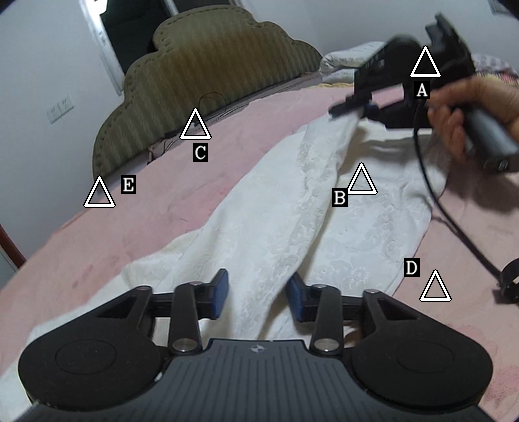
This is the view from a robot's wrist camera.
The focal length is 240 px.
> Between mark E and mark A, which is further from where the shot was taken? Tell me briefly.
Mark E is the farther one.
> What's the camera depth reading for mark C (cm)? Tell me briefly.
Its depth is about 135.4 cm.
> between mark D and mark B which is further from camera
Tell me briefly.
I'd go with mark B.
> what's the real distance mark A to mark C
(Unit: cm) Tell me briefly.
139.8 cm
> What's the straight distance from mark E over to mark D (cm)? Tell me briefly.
Best guess: 155.3 cm.
